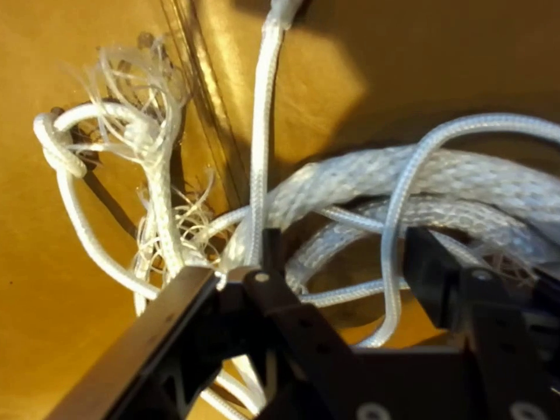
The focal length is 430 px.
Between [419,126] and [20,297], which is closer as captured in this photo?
[419,126]

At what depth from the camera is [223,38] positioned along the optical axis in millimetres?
164

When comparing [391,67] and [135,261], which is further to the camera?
[135,261]

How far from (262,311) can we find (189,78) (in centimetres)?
10.7

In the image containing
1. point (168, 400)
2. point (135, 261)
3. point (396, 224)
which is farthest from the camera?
point (135, 261)

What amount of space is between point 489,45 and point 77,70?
0.159 meters

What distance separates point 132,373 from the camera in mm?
87

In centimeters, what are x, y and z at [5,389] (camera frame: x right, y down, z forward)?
(-16.7, 10.9, 25.8)

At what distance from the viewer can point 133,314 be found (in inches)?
8.98

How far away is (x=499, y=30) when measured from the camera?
0.144 meters

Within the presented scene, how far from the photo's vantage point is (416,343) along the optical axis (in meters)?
0.204

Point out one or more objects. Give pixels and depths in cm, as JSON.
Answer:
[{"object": "tan chair", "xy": [16, 245], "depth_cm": 21.8}, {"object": "small knot", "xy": [60, 154], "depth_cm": 18.5}]

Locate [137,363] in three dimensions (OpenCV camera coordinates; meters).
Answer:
(-0.030, 0.032, 0.089)

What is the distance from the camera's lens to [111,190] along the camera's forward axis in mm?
200

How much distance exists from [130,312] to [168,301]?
131mm

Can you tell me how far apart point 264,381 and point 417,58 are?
119mm

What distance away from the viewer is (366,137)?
168 mm

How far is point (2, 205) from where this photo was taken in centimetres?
20.9
